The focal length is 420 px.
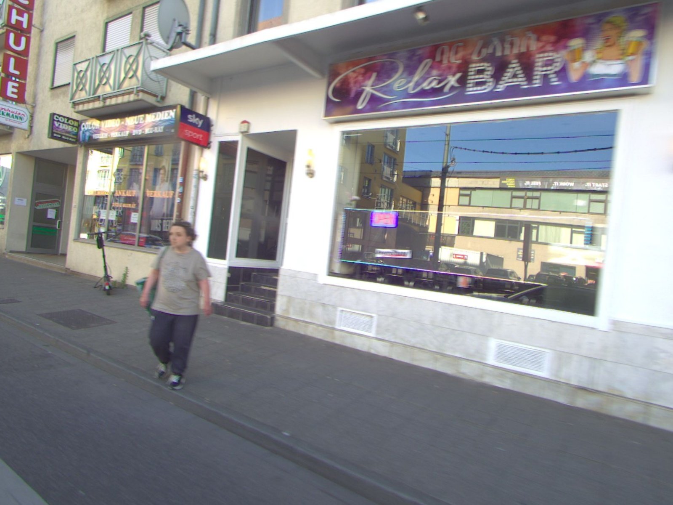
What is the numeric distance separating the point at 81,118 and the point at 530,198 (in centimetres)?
1190

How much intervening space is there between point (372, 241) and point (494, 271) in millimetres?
1698

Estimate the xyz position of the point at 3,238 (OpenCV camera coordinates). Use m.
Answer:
(-10.46, -0.41, 13.52)

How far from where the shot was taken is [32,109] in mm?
12871

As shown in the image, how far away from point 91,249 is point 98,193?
1320mm

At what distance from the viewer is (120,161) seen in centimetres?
1182

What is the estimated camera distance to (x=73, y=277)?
10.6 m

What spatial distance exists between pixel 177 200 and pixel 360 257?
432 cm

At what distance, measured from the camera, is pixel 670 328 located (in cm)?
383

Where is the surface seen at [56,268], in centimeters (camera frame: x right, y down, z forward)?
(-738, 41, 1125)

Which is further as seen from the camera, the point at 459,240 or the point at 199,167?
the point at 199,167

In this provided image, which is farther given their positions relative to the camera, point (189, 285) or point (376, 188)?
point (376, 188)

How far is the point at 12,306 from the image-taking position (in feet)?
24.1

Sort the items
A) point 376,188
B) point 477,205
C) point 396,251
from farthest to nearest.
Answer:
point 376,188, point 477,205, point 396,251

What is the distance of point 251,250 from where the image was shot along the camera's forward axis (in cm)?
797

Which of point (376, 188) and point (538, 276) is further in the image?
point (376, 188)

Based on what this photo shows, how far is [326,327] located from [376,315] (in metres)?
0.80

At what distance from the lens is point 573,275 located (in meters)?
4.32

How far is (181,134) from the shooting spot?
7.45 meters

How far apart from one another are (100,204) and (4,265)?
12.2 ft

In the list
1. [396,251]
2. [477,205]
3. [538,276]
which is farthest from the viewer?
[477,205]

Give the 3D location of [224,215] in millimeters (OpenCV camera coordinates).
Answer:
(-1997, -637, 7585)

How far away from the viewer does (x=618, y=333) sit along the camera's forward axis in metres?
4.05
